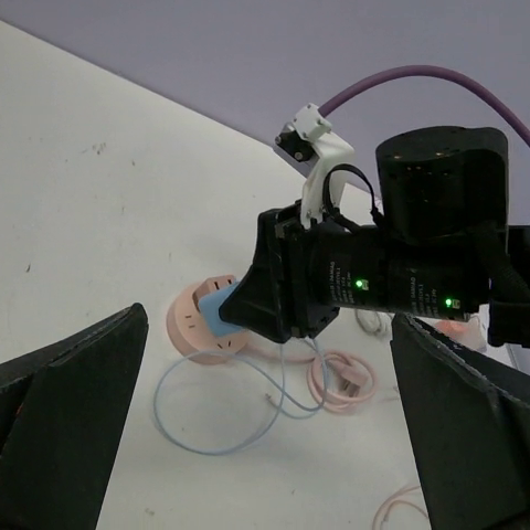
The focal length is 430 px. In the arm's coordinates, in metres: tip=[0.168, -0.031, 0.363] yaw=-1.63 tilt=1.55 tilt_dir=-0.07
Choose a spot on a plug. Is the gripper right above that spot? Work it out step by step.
Plug: at (211, 304)
Where the gripper would land: (69, 490)
Gap right in the picture ≈ 0.054 m
Gap up in the picture ≈ 0.138 m
Picture right, in the arm's axes = (cos(yaw), sin(yaw)) = (cos(-1.63), sin(-1.63)) = (-0.059, -0.998)
Picture up, in the arm's axes = (-sin(yaw), cos(yaw)) = (0.998, -0.059)
Move = gap right × picture right + gap up × picture up = 0.054 × (-0.059, -0.998) + 0.138 × (0.998, -0.059) = (0.135, -0.062) m
Goal = tip + move = (0.168, -0.031) + (0.135, -0.062) = (0.303, -0.093) m
Distance to move = √(0.135² + (-0.062)²) = 0.149 m
Lined up (within 0.02 m)? 0.149 ≥ 0.02, so no
